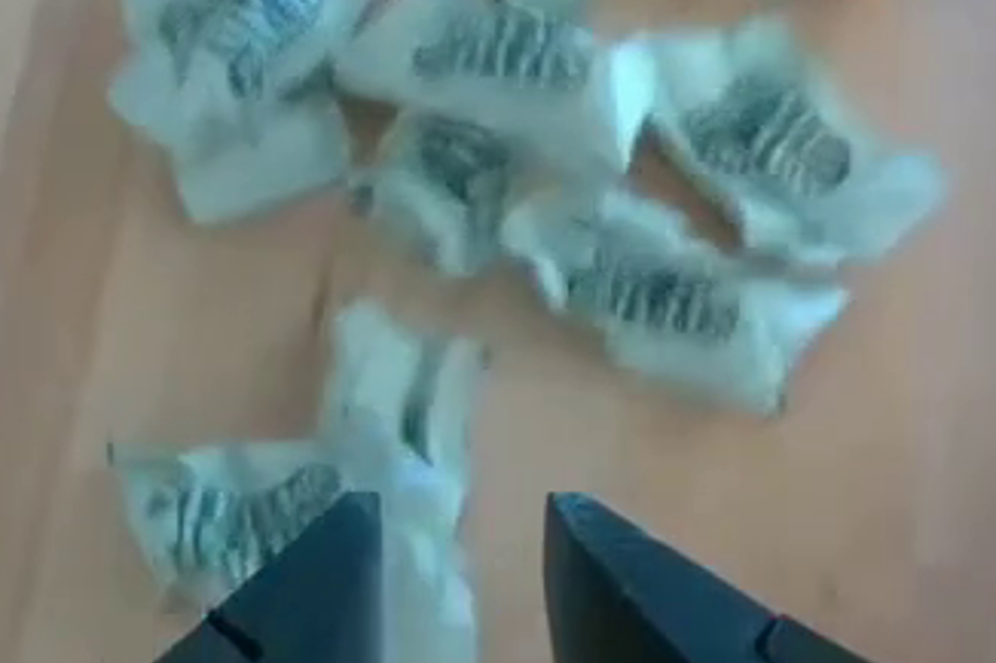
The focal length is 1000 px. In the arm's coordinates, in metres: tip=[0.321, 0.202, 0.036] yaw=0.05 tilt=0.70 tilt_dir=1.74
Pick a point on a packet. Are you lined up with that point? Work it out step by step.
Packet: pixel (829, 194)
Spot straight below the gripper: (493, 598)
Offset right in the picture ≈ 0.057 m
Offset up in the picture ≈ 0.065 m
Picture right, in the arm's axes = (cos(yaw), sin(yaw)) = (cos(0.05), sin(0.05)) = (0.999, 0.050)
Picture up, in the arm's axes = (-sin(yaw), cos(yaw)) = (-0.050, 0.999)
Move = offset right × picture right + offset up × picture up = 0.057 × (0.999, 0.050) + 0.065 × (-0.050, 0.999) = (0.054, 0.068) m
New position = tip + move = (0.321, 0.202) + (0.054, 0.068) = (0.375, 0.270) m
Distance to move = √(0.054² + 0.068²) = 0.087 m
Lined up (within 0.02 m)? 0.087 ≥ 0.02, so no
